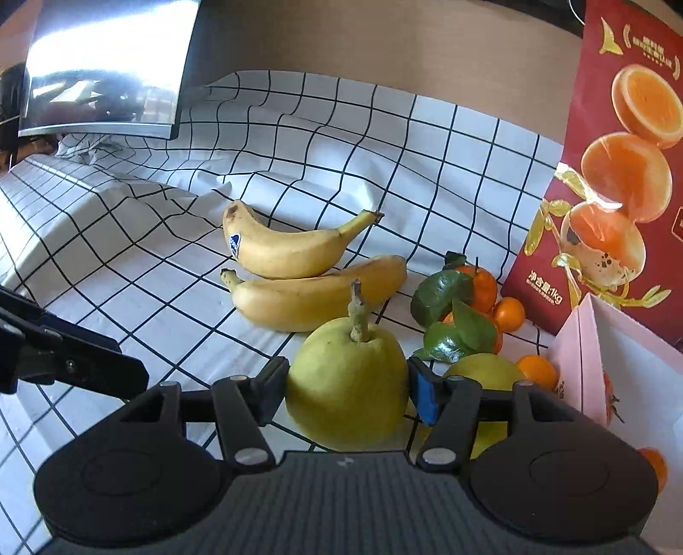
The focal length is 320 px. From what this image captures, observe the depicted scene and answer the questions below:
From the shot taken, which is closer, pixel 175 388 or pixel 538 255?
pixel 175 388

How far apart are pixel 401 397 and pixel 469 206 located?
25.6 cm

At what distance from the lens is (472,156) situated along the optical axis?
30.4 cm

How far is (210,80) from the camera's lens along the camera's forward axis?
0.35 meters

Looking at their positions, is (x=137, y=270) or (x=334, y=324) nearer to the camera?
(x=334, y=324)

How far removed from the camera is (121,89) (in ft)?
0.88

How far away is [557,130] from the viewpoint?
0.825 ft

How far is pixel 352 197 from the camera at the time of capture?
0.30 metres

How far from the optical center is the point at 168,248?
0.866ft

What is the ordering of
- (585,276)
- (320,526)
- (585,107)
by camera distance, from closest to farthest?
(320,526), (585,107), (585,276)

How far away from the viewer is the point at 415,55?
274 millimetres

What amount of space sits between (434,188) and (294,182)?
0.14 meters

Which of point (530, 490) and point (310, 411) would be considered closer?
point (530, 490)

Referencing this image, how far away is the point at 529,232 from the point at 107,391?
12.58 inches

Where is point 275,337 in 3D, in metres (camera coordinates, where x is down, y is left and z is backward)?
(0.033, 0.046, -0.205)

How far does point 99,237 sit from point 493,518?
0.34 meters

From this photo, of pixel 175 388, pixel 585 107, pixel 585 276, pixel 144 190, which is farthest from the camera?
pixel 144 190

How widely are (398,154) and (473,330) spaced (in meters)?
0.22

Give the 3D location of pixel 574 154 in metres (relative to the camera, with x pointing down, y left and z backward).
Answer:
(-0.112, -0.193, -0.199)

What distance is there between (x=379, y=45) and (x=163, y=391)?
14.80 inches

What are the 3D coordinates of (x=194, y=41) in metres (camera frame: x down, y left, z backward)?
(-0.251, 0.154, -0.223)

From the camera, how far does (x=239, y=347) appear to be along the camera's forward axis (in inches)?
7.59

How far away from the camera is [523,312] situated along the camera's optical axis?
0.782 feet
